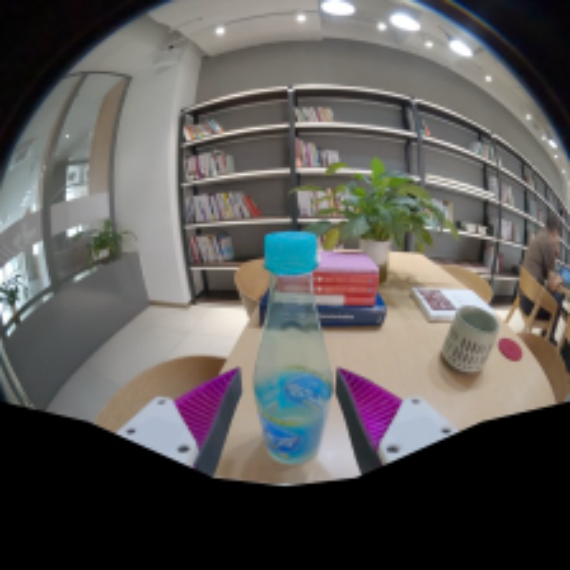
Operator: Determine the additional camera distance of the point at 385,197 over the point at 263,428.
(a) 7.7 inches
(b) 15.0 inches
Robot: b
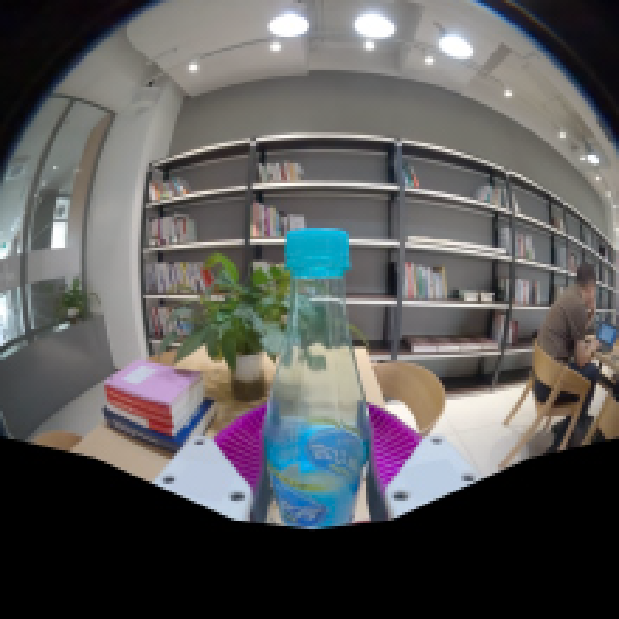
Operator: Determine the additional camera distance of the point at 468,378 over the point at 395,316.
(a) 8.4 inches
(b) 15.1 inches
Robot: b
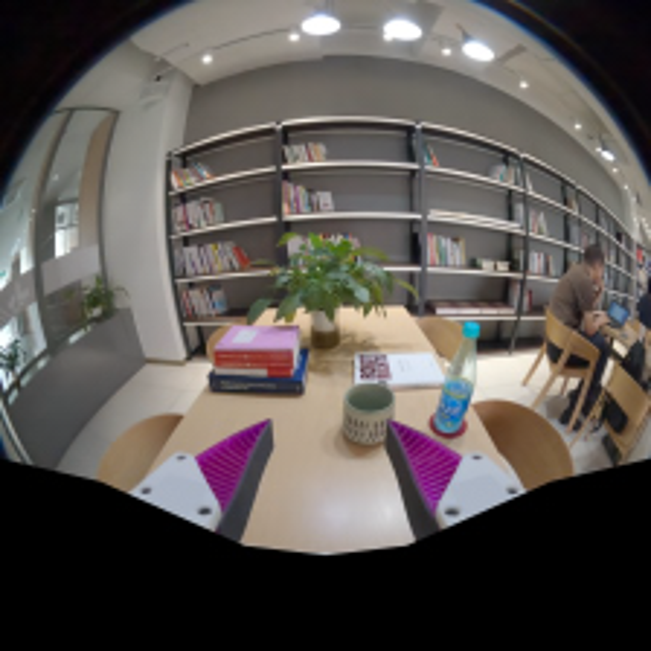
Operator: Determine the additional camera distance of the point at 248,164 over the point at 201,408.
(a) 29.8 inches
(b) 86.9 inches
(c) 148.4 inches
(d) 50.9 inches
Robot: d
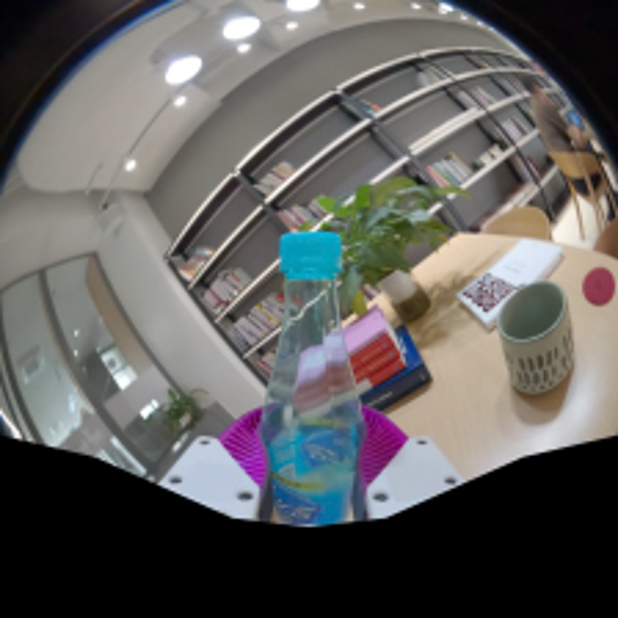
Operator: Determine the additional camera distance of the point at 208,384 over the point at 244,133.
(a) 32.0 inches
(b) 8.4 inches
(c) 4.3 inches
(d) 16.4 inches
Robot: d
